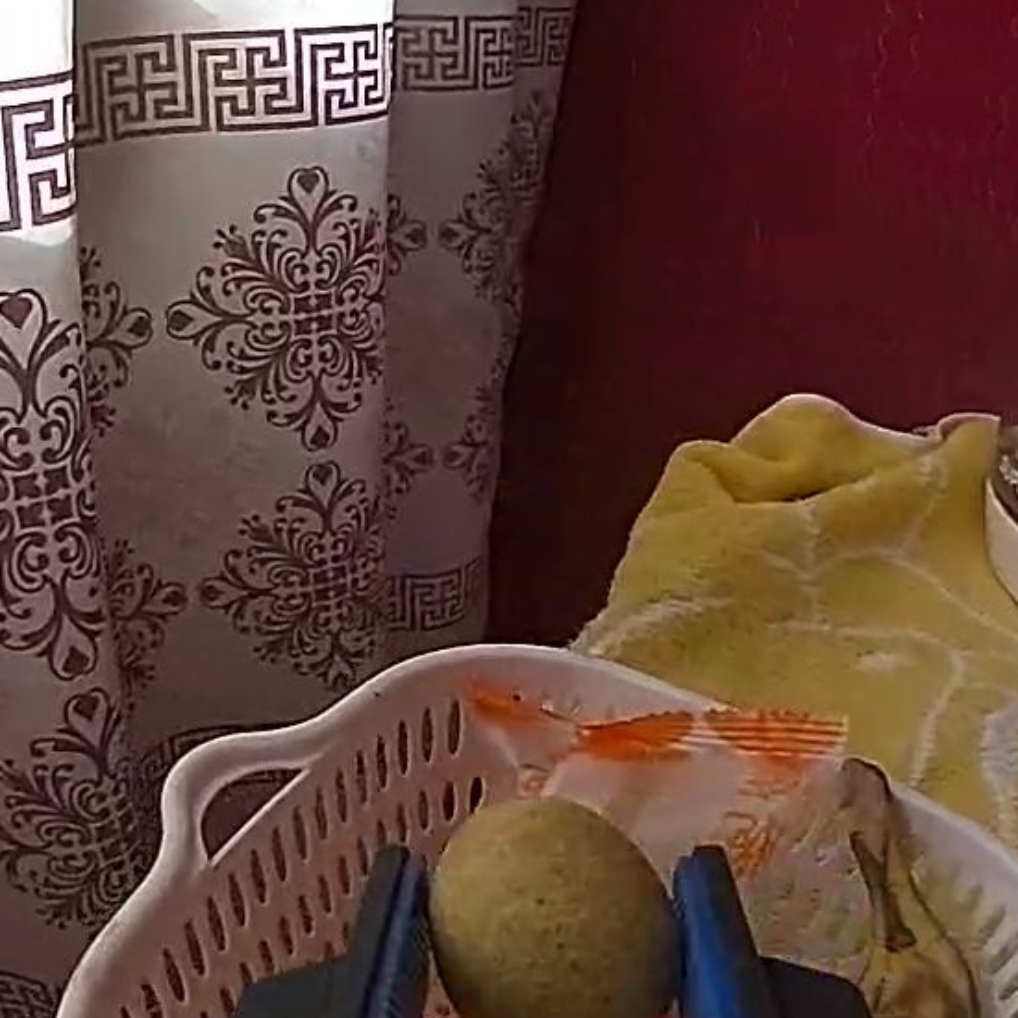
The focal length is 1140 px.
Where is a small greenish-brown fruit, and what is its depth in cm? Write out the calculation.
Position in the image: (548, 909)
Edge pixels: (433, 945), (673, 914)
Size in pixels = sqrt((673 - 433)**2 + (945 - 914)**2) = 242 px
Real size ~ 2.4 cm
Depth = focal length * real size / size in pixels = 1140 * 2.4 / 242 = 11.3 cm
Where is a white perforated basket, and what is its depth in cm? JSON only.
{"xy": [393, 759], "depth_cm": 23.5}
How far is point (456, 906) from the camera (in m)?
0.109
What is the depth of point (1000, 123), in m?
0.768
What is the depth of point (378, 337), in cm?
59.8
